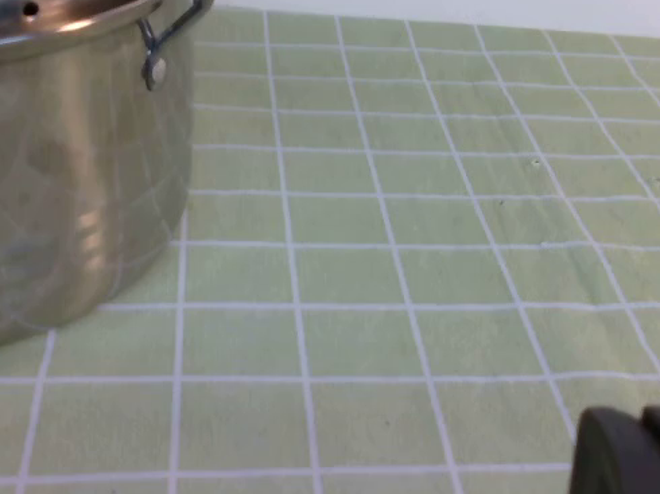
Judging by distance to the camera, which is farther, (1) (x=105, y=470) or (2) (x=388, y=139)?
(2) (x=388, y=139)

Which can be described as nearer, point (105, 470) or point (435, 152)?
point (105, 470)

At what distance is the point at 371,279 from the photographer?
385 mm

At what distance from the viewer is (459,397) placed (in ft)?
1.11

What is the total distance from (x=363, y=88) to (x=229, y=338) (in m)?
0.23

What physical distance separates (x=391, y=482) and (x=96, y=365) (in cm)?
12.3

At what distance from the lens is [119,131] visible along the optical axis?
0.952 ft

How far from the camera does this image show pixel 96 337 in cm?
33.2

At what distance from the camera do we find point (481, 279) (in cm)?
39.8

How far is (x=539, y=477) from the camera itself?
316mm

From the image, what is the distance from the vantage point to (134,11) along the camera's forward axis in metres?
0.26

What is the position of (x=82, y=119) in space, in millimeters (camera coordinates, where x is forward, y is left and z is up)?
(271, 82, 43)

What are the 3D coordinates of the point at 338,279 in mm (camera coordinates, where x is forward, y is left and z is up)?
(381, -4, -15)

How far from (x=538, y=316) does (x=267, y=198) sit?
5.72 inches

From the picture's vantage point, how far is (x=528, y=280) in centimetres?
40.3

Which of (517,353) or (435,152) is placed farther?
(435,152)

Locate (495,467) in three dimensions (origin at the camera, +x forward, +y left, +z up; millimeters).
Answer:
(316, -63, -85)

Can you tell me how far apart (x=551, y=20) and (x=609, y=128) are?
5.23 inches

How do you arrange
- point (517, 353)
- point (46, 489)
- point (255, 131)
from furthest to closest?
point (255, 131), point (517, 353), point (46, 489)

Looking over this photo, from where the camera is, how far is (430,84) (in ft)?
1.75

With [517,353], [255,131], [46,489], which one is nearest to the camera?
[46,489]

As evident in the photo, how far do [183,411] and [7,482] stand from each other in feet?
0.22

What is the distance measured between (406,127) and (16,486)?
0.30 meters
